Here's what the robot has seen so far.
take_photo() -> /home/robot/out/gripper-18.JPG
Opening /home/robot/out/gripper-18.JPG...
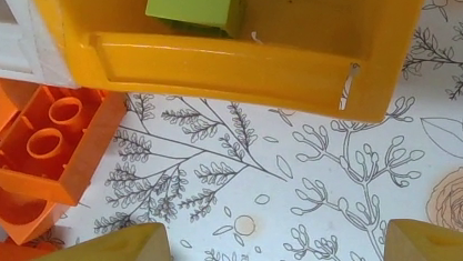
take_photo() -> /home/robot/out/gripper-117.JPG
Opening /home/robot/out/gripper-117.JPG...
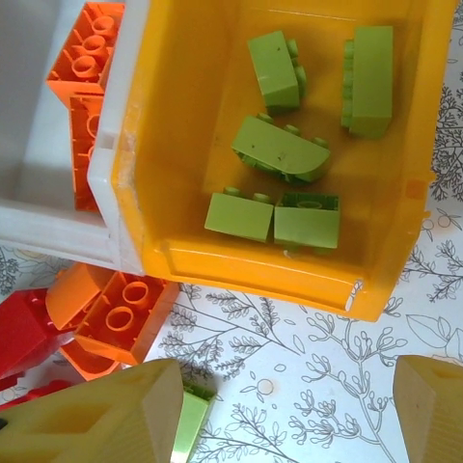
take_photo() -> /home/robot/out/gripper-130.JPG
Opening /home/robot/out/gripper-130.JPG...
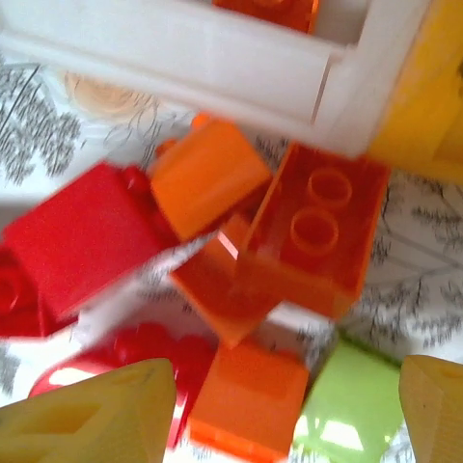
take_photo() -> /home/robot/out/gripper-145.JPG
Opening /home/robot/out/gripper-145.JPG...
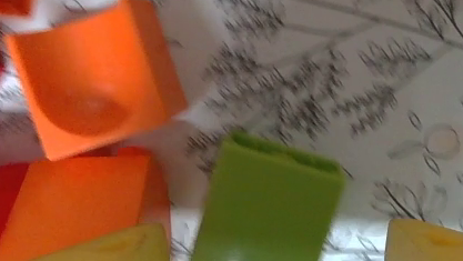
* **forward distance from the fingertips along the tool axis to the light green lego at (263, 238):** 0.9 cm
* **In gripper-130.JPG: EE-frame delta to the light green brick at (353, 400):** right 2.2 cm; down 3.0 cm; forward 1.8 cm
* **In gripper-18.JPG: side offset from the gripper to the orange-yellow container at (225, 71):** left 1.7 cm
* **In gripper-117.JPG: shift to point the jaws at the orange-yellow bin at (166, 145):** left 5.3 cm; up 3.5 cm
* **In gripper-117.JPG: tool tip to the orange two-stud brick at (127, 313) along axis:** 9.0 cm
